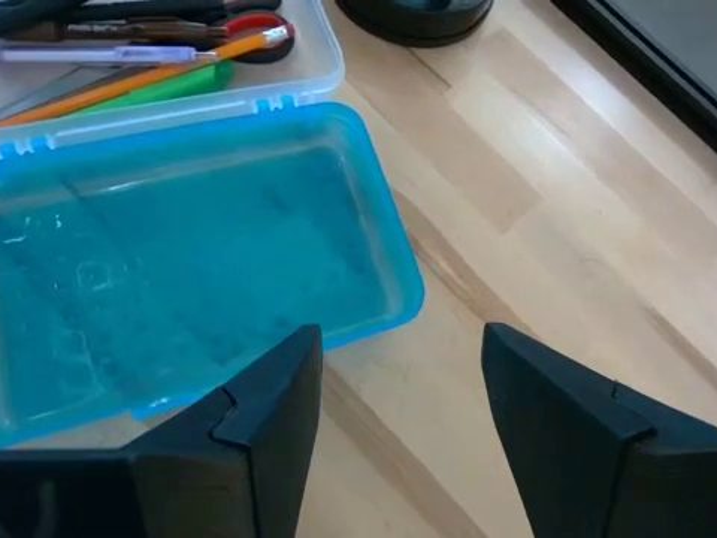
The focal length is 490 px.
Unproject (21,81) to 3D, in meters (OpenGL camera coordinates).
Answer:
(-0.194, 0.108, -0.282)

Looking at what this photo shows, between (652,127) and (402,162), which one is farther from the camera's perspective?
(652,127)

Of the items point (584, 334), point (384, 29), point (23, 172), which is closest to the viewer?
point (23, 172)

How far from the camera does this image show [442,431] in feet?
0.854

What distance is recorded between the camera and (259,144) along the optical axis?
11.19 inches

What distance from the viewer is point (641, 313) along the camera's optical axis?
302 millimetres

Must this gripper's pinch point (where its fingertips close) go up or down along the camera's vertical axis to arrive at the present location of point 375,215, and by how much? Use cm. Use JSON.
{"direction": "up", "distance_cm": 4.9}

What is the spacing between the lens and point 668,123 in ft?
1.171

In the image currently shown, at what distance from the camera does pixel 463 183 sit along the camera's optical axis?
31.2cm

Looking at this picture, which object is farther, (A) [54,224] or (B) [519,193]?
(B) [519,193]

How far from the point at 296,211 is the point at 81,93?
138 mm

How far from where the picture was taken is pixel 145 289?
258 mm

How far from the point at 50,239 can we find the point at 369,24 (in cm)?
24.1

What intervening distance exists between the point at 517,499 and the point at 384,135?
0.746 feet

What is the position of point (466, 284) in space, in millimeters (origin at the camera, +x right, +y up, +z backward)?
(65, -9, -290)

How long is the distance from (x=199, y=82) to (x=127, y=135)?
62mm

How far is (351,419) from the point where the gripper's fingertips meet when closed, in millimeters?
159

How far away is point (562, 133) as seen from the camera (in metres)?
0.337

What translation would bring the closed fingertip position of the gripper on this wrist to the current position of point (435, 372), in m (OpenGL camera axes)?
(0.030, -0.039, -0.161)

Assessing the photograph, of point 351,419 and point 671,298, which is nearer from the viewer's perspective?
point 351,419

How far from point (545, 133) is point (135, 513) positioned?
0.352 m

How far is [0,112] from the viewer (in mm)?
268

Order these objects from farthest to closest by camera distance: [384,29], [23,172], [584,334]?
[384,29] > [584,334] > [23,172]

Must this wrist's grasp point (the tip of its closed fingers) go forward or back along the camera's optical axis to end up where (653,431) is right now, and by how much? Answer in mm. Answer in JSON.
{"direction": "back", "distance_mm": 47}

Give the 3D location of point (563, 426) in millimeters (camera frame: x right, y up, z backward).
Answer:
(32, -24, -74)

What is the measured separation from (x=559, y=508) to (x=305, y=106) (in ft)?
0.793

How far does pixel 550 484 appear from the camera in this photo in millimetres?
78
